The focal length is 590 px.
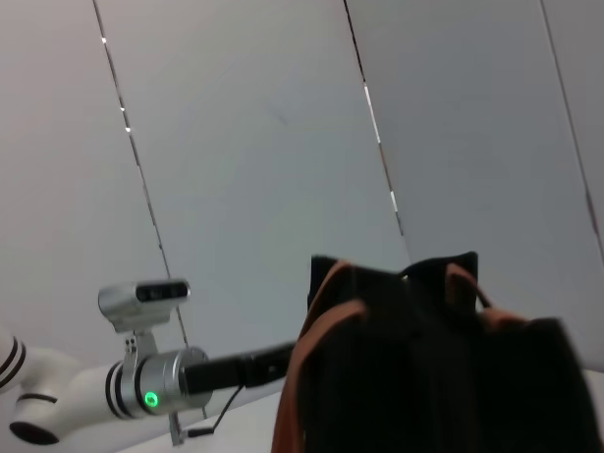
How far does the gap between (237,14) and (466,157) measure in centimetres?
42.8

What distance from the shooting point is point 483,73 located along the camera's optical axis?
75.5 centimetres

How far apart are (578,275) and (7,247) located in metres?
0.730

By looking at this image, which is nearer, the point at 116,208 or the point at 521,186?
the point at 521,186

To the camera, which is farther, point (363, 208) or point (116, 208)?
point (363, 208)

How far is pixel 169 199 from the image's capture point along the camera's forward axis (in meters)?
0.895

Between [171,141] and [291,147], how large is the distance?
0.191 m

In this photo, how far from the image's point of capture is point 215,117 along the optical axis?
0.926 m

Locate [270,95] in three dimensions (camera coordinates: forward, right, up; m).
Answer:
(0.959, -0.051, 0.210)

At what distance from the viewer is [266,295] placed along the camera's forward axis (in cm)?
94.3

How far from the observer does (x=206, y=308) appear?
909 mm

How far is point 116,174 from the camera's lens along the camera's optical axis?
0.871m

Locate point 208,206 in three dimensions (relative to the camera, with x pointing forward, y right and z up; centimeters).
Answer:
(91.6, -14.3, 3.0)

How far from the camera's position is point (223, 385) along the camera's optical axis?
1.743ft

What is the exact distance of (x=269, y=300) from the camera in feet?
3.101

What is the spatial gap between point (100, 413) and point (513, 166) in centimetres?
54.7

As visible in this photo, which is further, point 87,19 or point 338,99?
point 338,99

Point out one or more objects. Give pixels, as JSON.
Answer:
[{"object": "bag", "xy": [451, 382]}]
